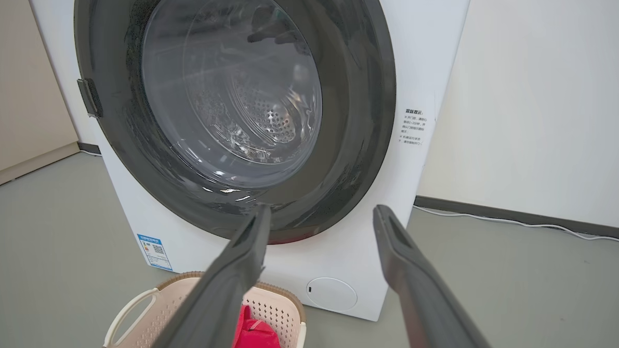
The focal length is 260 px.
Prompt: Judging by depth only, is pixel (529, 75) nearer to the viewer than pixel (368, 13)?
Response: nope

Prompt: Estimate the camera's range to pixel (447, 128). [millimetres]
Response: approx. 916 mm

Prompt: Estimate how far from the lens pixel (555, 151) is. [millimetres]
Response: approx. 855 mm

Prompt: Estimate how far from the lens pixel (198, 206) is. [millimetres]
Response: approx. 490 mm

